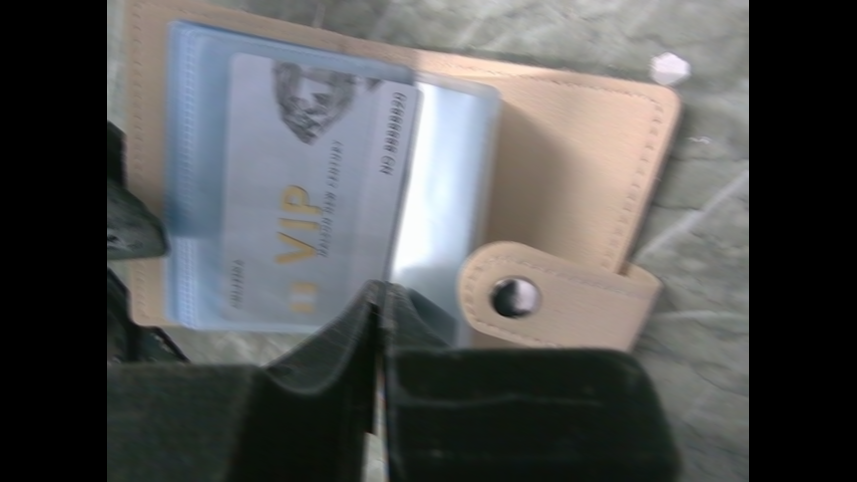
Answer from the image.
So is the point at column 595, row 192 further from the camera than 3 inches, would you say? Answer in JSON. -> {"result": true}
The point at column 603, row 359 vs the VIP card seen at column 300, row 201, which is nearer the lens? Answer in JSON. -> {"result": "point at column 603, row 359"}
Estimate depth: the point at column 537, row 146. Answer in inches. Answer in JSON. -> {"result_in": 4.6}
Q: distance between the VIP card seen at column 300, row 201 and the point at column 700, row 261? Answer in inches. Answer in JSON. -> {"result_in": 4.2}
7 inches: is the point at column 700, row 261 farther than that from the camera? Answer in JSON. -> {"result": false}
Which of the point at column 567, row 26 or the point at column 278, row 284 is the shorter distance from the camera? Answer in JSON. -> {"result": "point at column 567, row 26"}
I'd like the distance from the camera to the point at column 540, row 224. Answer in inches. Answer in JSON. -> {"result_in": 4.7}
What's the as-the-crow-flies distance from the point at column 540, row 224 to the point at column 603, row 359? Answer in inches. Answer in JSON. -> {"result_in": 3.5}
